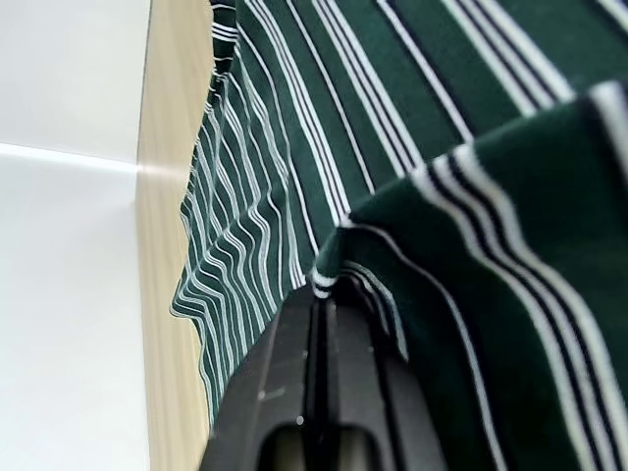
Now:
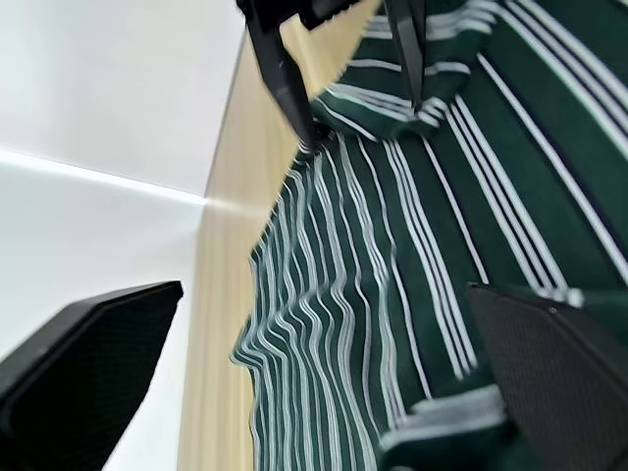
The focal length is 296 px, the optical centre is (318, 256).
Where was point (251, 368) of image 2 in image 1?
[195, 319]
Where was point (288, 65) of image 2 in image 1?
moved
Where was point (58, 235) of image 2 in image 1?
out of view
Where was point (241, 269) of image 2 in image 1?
[178, 227]
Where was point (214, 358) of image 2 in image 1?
[165, 324]
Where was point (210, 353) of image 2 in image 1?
[161, 321]
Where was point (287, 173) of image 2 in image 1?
[205, 108]
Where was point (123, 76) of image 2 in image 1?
[22, 34]
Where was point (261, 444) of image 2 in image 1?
[211, 381]
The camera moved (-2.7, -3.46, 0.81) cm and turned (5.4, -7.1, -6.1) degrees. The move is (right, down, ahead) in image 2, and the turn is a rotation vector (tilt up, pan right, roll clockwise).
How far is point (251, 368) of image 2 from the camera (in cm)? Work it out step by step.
Match in image 1: (195, 319)
Lens distortion: small
Without the rotation = (195, 319) rotated by (-5.4, 7.1, 6.1) degrees = (227, 334)
Disparity in y = 334 − 368 = -34 px
Pixels from centre = 334 − 256 = 78 px
Depth = (focal length × move down − pixels from centre × move ahead) / disparity = (296 × (-3.46) − 78 × 0.81) / (-34) = (-1024.16 − 63.18) / (-34) = -1087.34 / (-34) = 32.0 cm
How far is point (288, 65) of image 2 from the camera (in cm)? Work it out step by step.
Match in image 1: it moved, so can't triangulate
Depth by eye ≈ 17.4 cm
